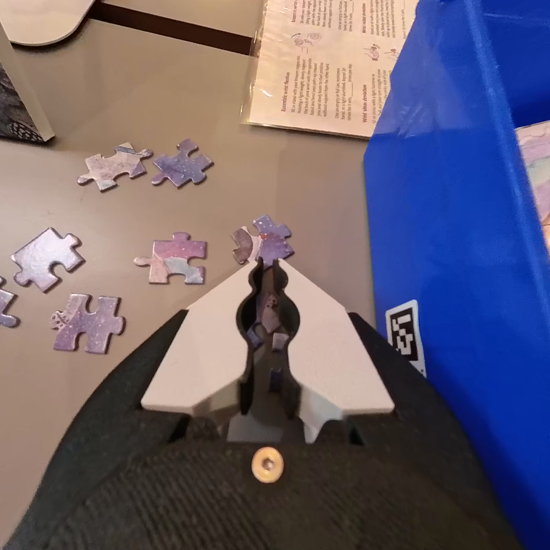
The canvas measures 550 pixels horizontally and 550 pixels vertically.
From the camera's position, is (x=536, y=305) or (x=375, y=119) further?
(x=375, y=119)

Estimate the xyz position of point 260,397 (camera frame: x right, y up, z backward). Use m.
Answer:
(-0.008, -0.065, -0.135)

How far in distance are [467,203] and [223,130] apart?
0.545ft

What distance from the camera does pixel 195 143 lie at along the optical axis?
0.183m

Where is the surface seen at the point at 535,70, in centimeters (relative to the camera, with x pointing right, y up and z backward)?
(12.8, 10.0, -13.5)

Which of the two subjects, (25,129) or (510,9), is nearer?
(510,9)

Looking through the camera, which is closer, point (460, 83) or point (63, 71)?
point (460, 83)

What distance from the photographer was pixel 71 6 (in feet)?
0.689

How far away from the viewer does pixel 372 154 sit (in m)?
0.168

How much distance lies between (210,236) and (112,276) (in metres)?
0.061

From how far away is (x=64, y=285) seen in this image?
5.75 inches

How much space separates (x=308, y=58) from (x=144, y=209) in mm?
175

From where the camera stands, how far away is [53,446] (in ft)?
0.397

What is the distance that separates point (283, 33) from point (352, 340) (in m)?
0.257

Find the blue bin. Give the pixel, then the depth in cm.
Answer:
(447, 208), 8.7 cm

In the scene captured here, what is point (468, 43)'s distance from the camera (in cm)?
7.9

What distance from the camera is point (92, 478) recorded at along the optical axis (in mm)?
49

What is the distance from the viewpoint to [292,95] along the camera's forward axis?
0.199m
